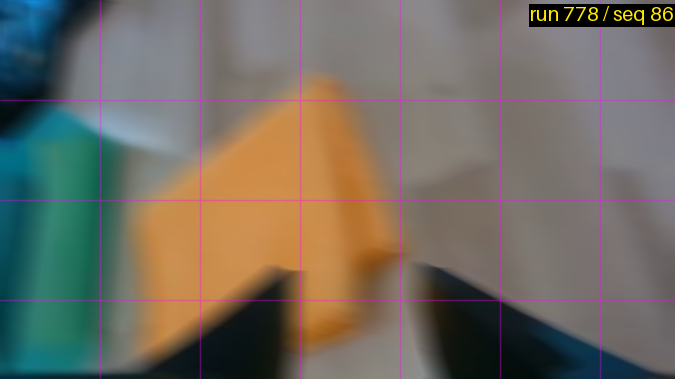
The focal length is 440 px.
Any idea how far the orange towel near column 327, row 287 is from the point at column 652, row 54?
178 mm

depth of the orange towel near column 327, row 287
225 mm

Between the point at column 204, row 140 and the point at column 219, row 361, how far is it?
324 mm

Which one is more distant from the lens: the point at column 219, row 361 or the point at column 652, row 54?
the point at column 652, row 54

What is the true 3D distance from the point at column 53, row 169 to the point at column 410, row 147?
349 mm

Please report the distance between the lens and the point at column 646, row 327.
163 mm

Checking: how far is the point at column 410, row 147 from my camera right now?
246 mm

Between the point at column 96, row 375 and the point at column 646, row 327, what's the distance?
188 mm

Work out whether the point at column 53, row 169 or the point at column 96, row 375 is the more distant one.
the point at column 53, row 169

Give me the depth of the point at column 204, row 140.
363 mm

